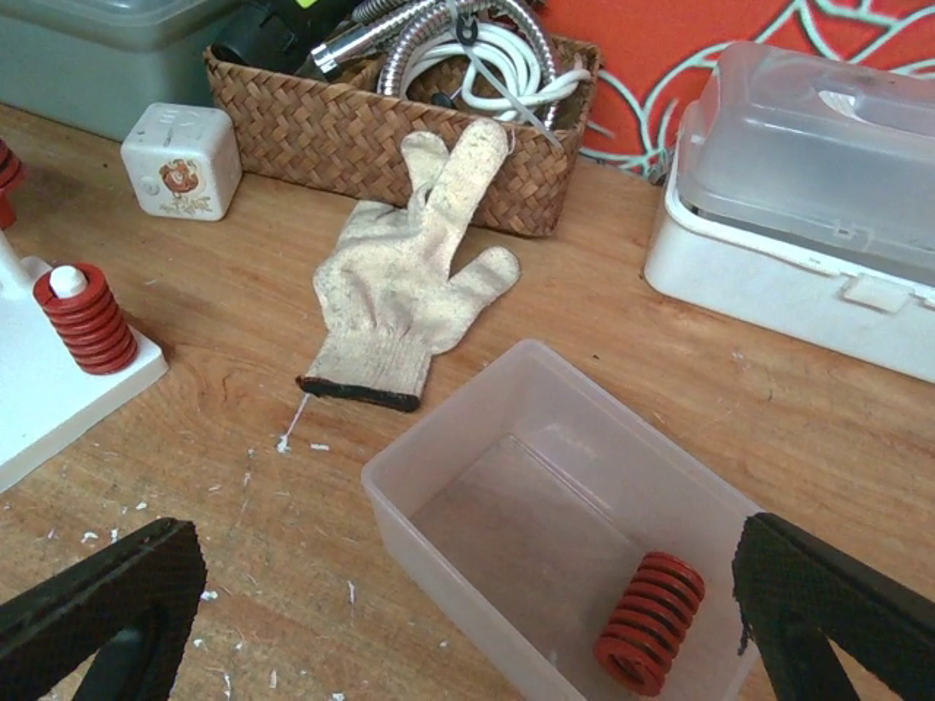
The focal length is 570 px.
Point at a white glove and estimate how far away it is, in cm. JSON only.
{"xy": [398, 310], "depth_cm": 35.3}
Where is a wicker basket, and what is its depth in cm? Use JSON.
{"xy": [316, 135], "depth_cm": 39.2}
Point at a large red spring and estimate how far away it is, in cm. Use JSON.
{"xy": [637, 646], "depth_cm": 22.8}
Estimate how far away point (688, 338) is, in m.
0.385
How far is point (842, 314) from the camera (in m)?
0.363
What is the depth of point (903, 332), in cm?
35.7
